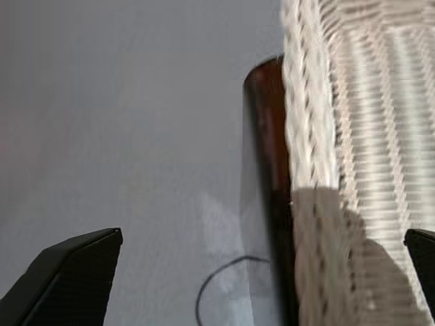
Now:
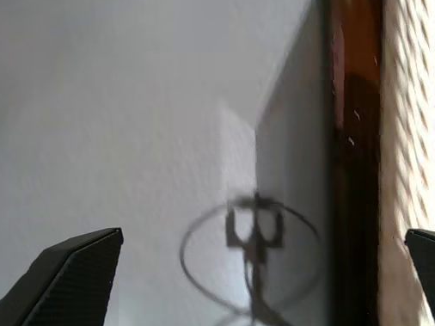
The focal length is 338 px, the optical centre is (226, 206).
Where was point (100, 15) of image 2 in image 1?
[69, 119]
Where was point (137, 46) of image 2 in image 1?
[105, 144]
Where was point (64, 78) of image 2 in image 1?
[37, 183]
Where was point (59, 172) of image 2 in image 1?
hidden
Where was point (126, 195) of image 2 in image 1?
hidden
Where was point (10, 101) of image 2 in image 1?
out of view
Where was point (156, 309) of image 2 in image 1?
out of view
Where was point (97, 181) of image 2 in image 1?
hidden
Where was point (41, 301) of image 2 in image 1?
on the gripper
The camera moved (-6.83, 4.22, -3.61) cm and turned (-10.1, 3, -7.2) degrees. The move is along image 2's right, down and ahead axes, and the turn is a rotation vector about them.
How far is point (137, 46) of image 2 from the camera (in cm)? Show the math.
Match in image 1: (105, 144)
Lens distortion: small
Corrected for the turn = (105, 144) rotated by (10.1, -3, 7.2) degrees = (91, 60)
Shift in x = 91 − 137 = -46 px
Pixels from centre = 91 − 226 = -135 px
Depth = (focal length × move right − pixels from centre × move ahead) / shift = (338 × (-6.83) − (-135) × (-3.61)) / (-46) = (-2308.54 − 487.35) / (-46) = -2795.89 / (-46) = 60.8 cm
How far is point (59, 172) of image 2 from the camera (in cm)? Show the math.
Match in image 1: hidden, so can't triangulate
Estimated depth ≈ 61.6 cm
